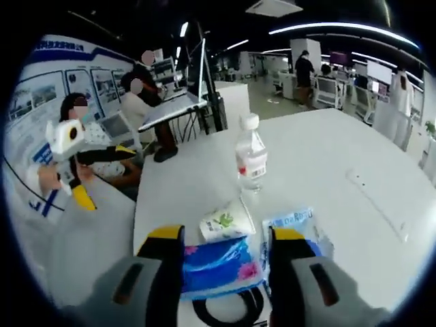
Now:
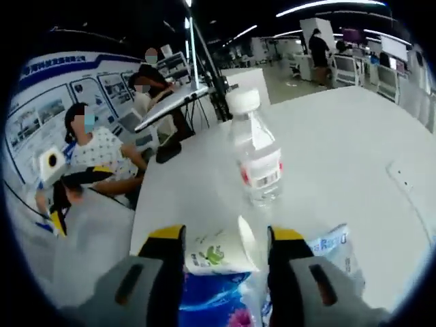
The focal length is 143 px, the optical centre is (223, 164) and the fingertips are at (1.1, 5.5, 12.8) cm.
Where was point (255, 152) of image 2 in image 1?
[253, 153]
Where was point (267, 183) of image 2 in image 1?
[257, 175]
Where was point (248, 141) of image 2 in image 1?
[249, 146]
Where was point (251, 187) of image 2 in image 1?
[246, 176]
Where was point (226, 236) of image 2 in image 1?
[233, 206]
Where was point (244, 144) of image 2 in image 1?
[246, 147]
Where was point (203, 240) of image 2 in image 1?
[215, 212]
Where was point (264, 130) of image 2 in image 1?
[259, 140]
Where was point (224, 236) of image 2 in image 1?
[232, 207]
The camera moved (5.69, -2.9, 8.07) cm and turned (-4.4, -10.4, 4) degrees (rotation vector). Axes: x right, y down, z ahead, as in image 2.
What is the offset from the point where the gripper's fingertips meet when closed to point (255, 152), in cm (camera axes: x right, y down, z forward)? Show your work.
In image 1: (253, 153)
Lens distortion: small
With the camera's turn undone = (253, 153) rotated by (4.4, 10.4, -4) degrees = (281, 138)
Parallax in x = 281 - 255 = 26 px
Pixels from centre = 281 - 223 = 58 px
Depth = (focal length × move right - pixels from centre × move ahead) / parallax = (143 × 5.69 - 58 × 8.07) / 26 = (813.67 - 468.06) / 26 = 345.61 / 26 = 13.3 cm
Right of the camera = (x - centre x) × depth / focal length = (255 - 223) × 13.3 / 143 = 3.0 cm
Down from the camera = (y - centre y) × depth / focal length = (152 - 164) × 13.3 / 143 = -1.1 cm
Offset = (right, down, depth) - fingertips = (3.0, -1.1, 13.3) - (1.1, 5.5, 12.8) = (1.9, -6.6, 0.5) cm
Between the fingers? no
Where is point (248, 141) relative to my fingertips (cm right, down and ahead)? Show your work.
In image 1: (249, 146)
Lens distortion: small
With the camera's turn undone = (249, 146) rotated by (4.4, 10.4, -4) degrees = (276, 131)
Parallax in x = 276 - 248 = 28 px
Pixels from centre = 276 - 223 = 53 px
Depth = (focal length × move right - pixels from centre × move ahead) / parallax = (143 × 5.69 - 53 × 8.07) / 28 = (813.67 - 427.71) / 28 = 385.96 / 28 = 13.8 cm
Right of the camera = (x - centre x) × depth / focal length = (248 - 223) × 13.8 / 143 = 2.4 cm
Down from the camera = (y - centre y) × depth / focal length = (141 - 164) × 13.8 / 143 = -2.2 cm
Offset = (right, down, depth) - fingertips = (2.4, -2.2, 13.8) - (1.1, 5.5, 12.8) = (1.3, -7.7, 1.0) cm
Between the fingers? no
